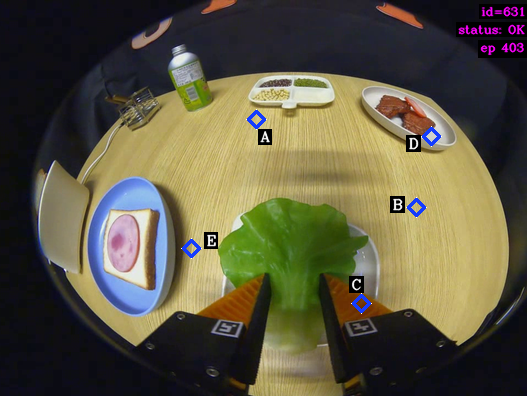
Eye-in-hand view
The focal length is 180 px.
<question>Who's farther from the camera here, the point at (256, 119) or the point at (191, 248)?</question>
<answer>The point at (256, 119).</answer>
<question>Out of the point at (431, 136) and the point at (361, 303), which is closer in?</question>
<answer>The point at (361, 303).</answer>
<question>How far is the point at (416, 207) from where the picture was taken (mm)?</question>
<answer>164 mm.</answer>
